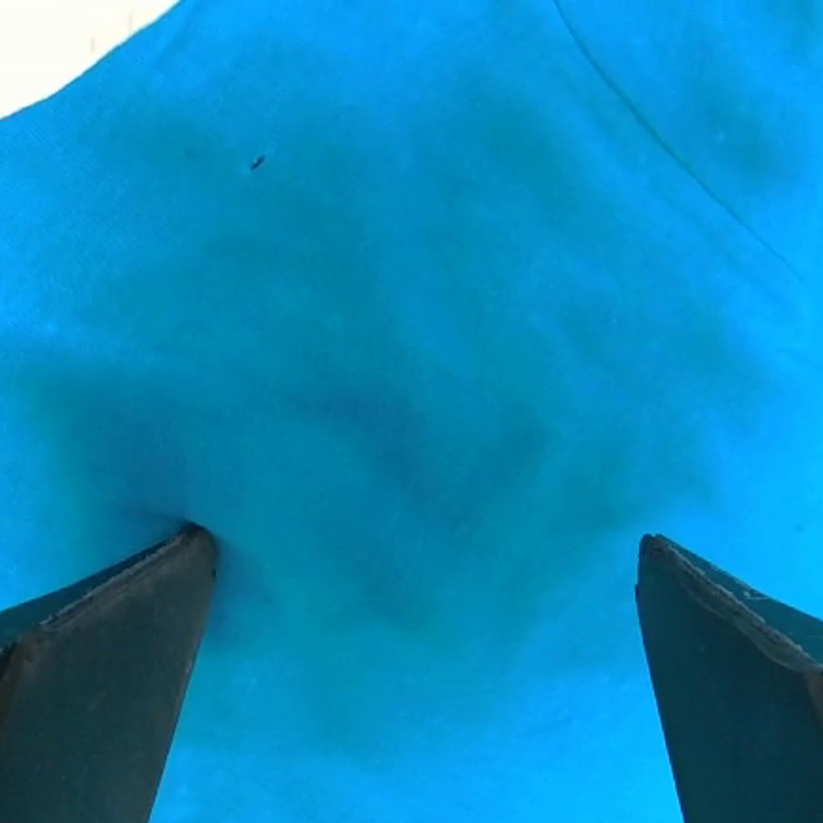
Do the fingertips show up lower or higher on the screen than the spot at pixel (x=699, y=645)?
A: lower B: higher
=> B: higher
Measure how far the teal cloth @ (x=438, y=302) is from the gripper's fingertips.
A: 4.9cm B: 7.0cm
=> A: 4.9cm
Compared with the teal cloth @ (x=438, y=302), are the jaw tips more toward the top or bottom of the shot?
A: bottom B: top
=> A: bottom
